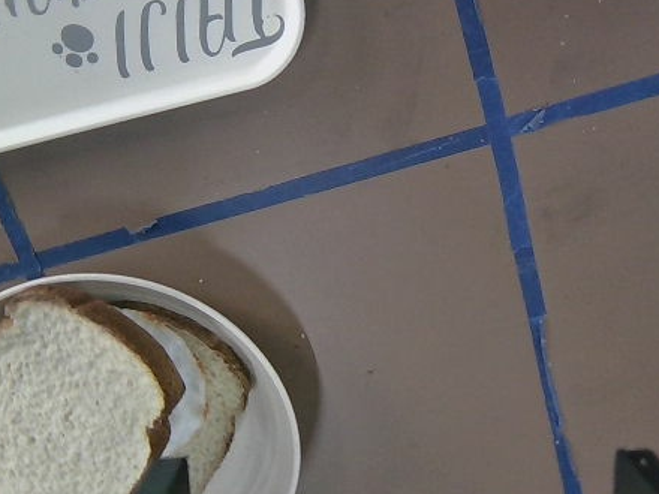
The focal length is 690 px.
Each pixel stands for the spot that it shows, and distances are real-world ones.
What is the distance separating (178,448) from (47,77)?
20.0cm

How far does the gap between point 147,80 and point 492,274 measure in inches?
7.73

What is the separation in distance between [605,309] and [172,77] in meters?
0.249

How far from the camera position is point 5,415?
1.158 ft

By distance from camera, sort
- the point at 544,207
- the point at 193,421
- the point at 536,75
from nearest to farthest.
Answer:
1. the point at 536,75
2. the point at 544,207
3. the point at 193,421

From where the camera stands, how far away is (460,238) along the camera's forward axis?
350mm

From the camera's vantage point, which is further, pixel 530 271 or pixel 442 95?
pixel 530 271

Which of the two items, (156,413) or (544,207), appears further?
(544,207)

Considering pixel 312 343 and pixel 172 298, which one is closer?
pixel 172 298

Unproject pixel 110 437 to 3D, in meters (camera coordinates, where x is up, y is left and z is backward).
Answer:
(-0.090, 0.104, -0.336)

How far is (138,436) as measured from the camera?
0.330 metres

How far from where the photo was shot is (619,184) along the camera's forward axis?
1.109 feet

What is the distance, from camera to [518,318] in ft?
1.195

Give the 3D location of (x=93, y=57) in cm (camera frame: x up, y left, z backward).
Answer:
(8.9, 11.1, -32.5)

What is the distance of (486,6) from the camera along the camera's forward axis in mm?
312

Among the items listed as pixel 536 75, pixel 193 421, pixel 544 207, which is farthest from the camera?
pixel 193 421

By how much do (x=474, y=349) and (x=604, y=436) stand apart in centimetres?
9.3

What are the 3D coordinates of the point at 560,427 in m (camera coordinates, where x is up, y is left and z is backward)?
(-0.100, -0.129, -0.386)

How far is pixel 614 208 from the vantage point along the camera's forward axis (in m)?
0.342

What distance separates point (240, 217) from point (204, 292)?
4.6cm

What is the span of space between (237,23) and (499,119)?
0.433 feet

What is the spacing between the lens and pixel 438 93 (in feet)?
1.070

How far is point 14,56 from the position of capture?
12.80 inches
